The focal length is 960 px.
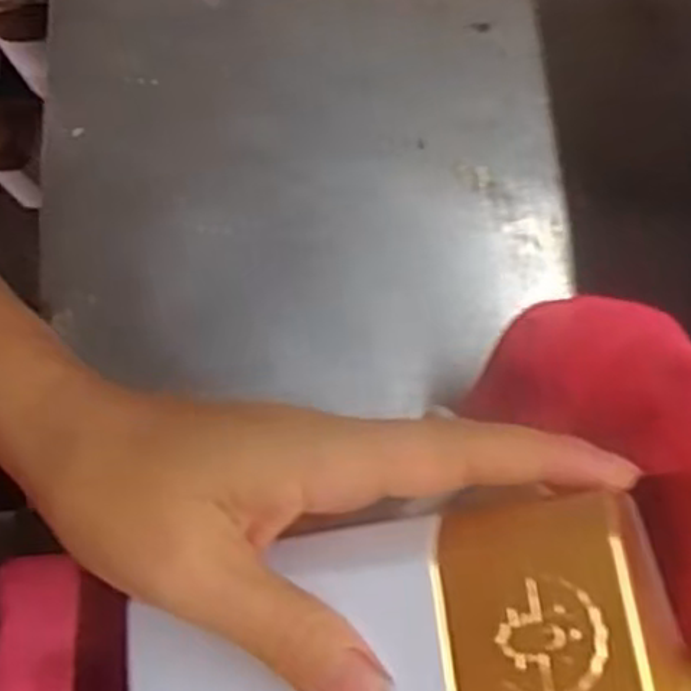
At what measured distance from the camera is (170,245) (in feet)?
1.247

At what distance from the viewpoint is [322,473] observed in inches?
9.33

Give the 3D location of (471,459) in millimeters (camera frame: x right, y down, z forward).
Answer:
(31, 28, 239)

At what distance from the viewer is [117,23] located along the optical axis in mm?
408

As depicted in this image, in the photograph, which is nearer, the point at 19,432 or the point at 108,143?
the point at 19,432

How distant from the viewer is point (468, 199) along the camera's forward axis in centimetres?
39.0

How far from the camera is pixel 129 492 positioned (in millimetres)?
234

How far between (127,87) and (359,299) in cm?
13.5

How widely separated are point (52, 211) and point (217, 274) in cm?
7.0

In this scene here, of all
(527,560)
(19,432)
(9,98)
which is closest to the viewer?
(527,560)

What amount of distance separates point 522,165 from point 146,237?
15.7 cm

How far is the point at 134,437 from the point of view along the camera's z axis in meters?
0.243

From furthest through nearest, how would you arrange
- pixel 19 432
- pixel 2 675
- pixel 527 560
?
pixel 2 675
pixel 19 432
pixel 527 560

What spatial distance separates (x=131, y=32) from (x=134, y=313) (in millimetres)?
129

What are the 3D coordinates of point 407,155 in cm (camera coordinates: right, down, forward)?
(2.6, -8.0, 39.5)

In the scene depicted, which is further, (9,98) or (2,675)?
(9,98)

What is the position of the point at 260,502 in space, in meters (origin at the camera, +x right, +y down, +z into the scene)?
(-0.021, 0.038, 0.236)

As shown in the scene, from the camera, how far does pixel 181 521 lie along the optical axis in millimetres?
230

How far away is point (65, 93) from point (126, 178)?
0.048 metres

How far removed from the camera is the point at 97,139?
392 mm

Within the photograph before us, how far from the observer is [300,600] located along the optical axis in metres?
0.231

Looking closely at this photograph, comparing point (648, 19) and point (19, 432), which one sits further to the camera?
point (648, 19)

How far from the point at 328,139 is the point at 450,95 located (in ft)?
0.182
